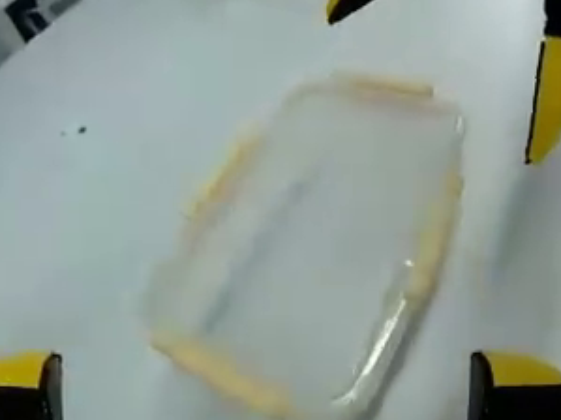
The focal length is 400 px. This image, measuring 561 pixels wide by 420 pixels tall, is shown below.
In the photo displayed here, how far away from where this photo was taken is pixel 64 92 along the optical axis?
51.4cm

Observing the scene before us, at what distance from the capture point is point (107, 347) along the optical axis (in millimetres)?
239

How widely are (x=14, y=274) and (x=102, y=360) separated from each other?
151 mm

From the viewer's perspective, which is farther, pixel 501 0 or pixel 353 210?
pixel 501 0

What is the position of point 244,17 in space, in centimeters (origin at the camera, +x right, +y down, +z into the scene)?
(-4.9, -25.6, 48.9)

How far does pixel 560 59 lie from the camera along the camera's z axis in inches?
4.30

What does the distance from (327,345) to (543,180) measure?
178 millimetres

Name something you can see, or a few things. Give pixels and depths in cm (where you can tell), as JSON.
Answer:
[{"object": "yellow latches", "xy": [227, 377], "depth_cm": 20.9}, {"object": "clear plastic food container", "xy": [312, 250]}, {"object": "round white table", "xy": [29, 225], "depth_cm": 34.2}]

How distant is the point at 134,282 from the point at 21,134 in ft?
1.225

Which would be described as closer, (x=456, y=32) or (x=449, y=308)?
(x=449, y=308)

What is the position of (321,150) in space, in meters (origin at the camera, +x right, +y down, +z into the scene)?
(0.031, -0.044, 0.298)

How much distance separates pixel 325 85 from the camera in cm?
34.8

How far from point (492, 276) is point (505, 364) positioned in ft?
0.403

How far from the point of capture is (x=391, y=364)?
19.1 cm

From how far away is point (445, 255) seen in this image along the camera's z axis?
0.722 feet

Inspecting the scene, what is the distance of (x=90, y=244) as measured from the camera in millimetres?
302

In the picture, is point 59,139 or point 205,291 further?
point 59,139

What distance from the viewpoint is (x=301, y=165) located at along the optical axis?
0.294 meters
